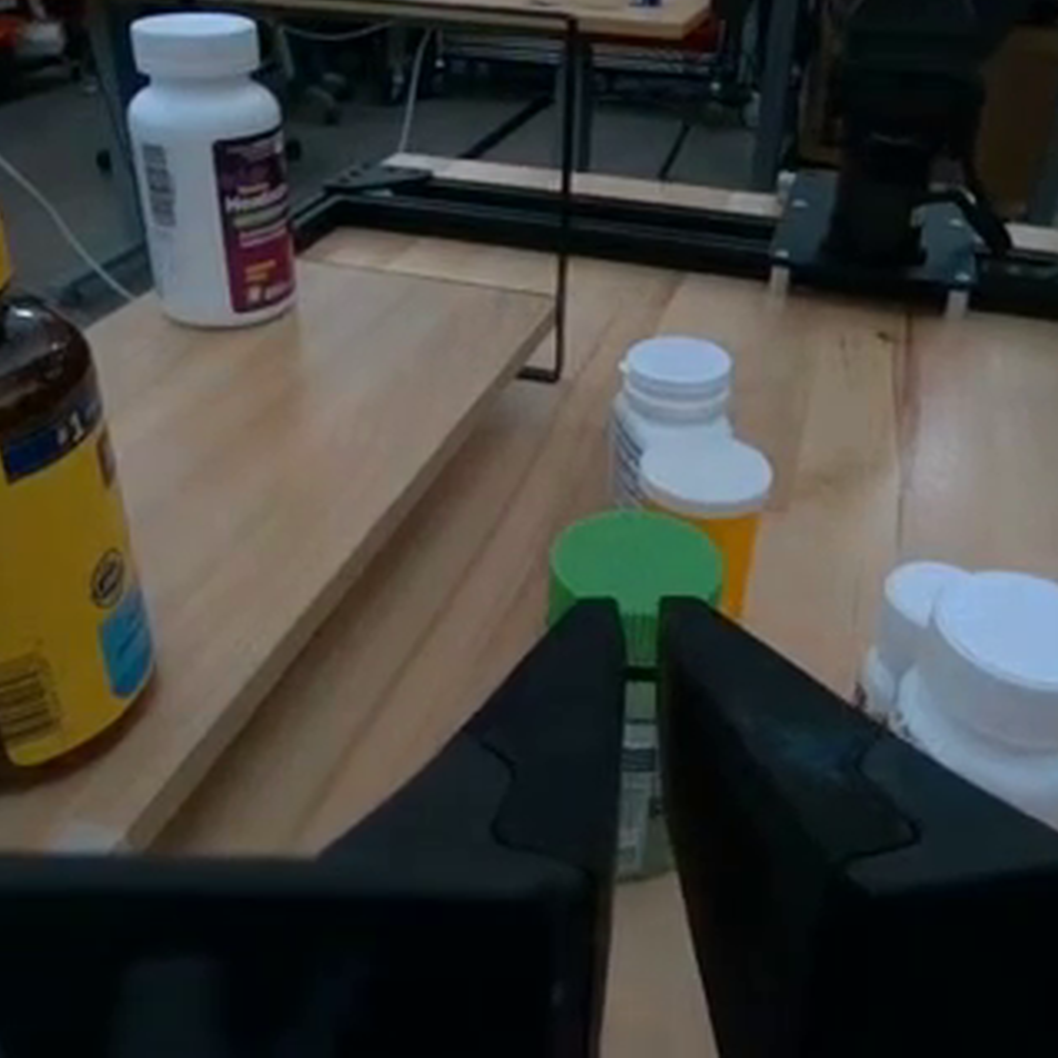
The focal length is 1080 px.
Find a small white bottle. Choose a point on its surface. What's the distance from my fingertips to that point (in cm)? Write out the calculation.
Where the fingertips would meet: pixel (656, 658), depth ≈ 11.0 cm
Small white bottle: pixel (204, 114), depth ≈ 44.6 cm
Ahead = object depth - fingertip depth = 44.6 - 11.0 = 33.6 cm
Right of the fingertips ≈ -15.6 cm
Down from the fingertips ≈ -16.6 cm
Distance = √(ahead² + right² + down²) = √(33.6² + (-15.6)² + (-16.6)²) = 40.6 cm
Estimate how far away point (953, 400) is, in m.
0.56
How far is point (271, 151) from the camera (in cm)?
47.7
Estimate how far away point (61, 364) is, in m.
0.24
